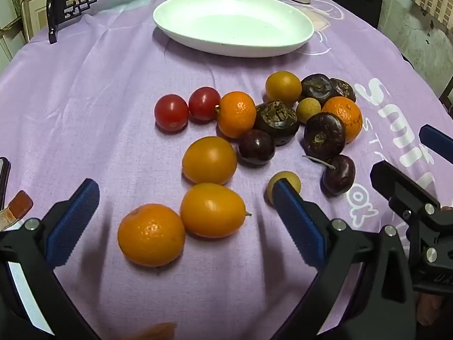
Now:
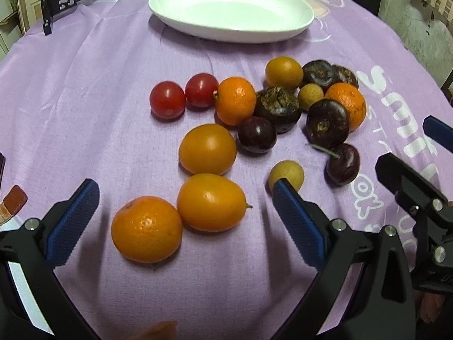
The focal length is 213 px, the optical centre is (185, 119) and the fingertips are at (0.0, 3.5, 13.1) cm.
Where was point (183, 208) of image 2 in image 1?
[186, 215]
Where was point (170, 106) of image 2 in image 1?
[174, 119]
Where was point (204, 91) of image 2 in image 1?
[206, 104]
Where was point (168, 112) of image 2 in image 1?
[172, 124]
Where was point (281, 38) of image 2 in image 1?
[281, 53]
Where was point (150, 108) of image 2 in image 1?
[155, 120]
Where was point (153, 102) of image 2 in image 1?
[157, 115]
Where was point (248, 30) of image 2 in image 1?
[250, 45]
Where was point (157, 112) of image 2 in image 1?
[161, 124]
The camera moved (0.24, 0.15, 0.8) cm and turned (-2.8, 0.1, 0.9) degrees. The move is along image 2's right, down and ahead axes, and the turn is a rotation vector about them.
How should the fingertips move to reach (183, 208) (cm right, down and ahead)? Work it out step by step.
Same point in image 1: (186, 215)
Lens distortion: small
Corrected for the turn = (186, 215) rotated by (2.8, -0.1, -0.9) degrees = (187, 203)
Parallax in y = 203 - 208 = -5 px, too small to triangulate
Depth ~ 10.9 cm
Right of the camera ~ -0.1 cm
Down from the camera ~ 4.9 cm
From the fingertips = (right, down, depth) - fingertips = (-0.1, 4.9, 10.9) - (0.0, 3.5, 13.1) = (-0.1, 1.4, -2.2) cm
Between the fingers? yes
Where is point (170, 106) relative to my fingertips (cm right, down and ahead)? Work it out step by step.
Same point in image 1: (174, 119)
Lens distortion: small
Corrected for the turn = (174, 119) rotated by (2.8, -0.1, -0.9) degrees = (174, 109)
Parallax in x = 174 - 170 = 4 px, too small to triangulate
Depth ~ 16.5 cm
Right of the camera = (x - centre x) * depth / focal length = (170 - 185) * 16.5 / 213 = -1.2 cm
Down from the camera = (y - centre y) * depth / focal length = (106 - 119) * 16.5 / 213 = -1.0 cm
From the fingertips = (right, down, depth) - fingertips = (-1.2, -1.0, 16.5) - (0.0, 3.5, 13.1) = (-1.2, -4.5, 3.4) cm
Between the fingers? no
